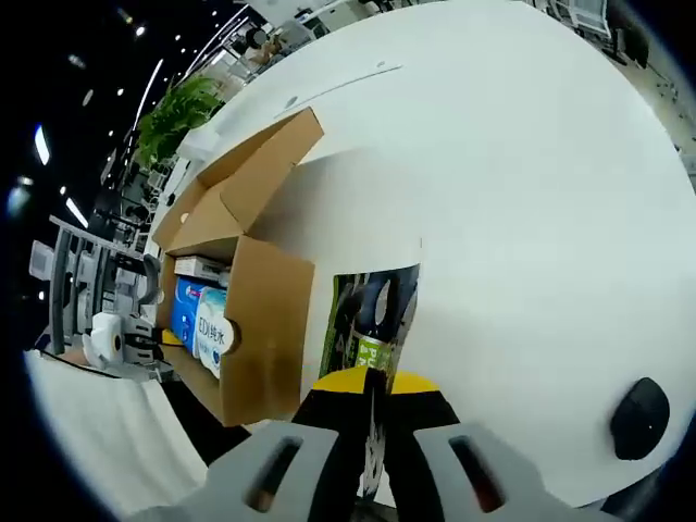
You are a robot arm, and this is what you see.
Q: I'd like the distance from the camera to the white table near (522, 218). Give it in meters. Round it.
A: Around 0.15 meters.
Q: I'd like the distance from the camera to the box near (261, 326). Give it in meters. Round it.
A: Around 0.16 meters.
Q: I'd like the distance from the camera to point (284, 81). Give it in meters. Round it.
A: Around 0.48 meters.
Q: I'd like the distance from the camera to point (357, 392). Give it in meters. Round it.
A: Around 0.09 meters.
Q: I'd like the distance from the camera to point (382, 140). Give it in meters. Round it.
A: Around 0.23 meters.
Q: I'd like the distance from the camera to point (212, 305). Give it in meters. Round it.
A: Around 0.21 meters.
